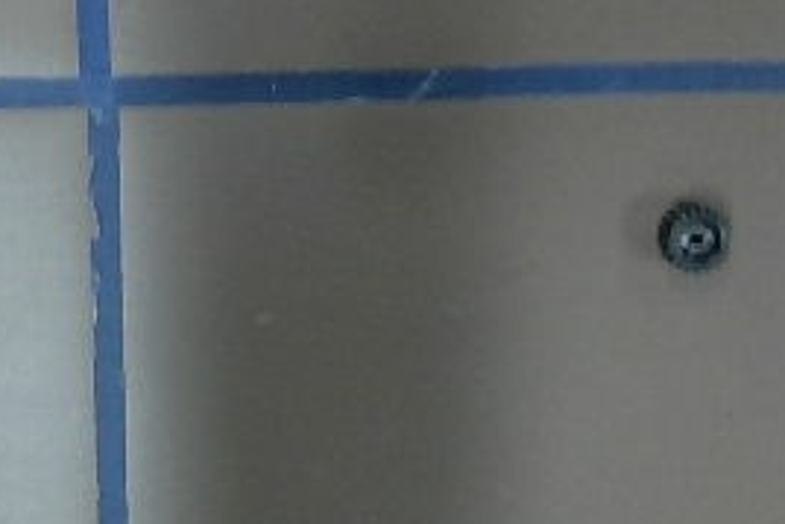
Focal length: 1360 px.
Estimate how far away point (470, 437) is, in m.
0.454
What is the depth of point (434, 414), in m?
0.453
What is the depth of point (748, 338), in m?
0.450
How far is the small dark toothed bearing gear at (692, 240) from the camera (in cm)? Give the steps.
Actual size ~ 2.3 cm
Endpoints: (686, 271), (700, 202)
Apparent size = sqrt((700 - 686)**2 + (271 - 202)**2) = 70 px
Distance = focal length * actual size / apparent size = 1360 * 2.3 / 70 = 44.7 cm
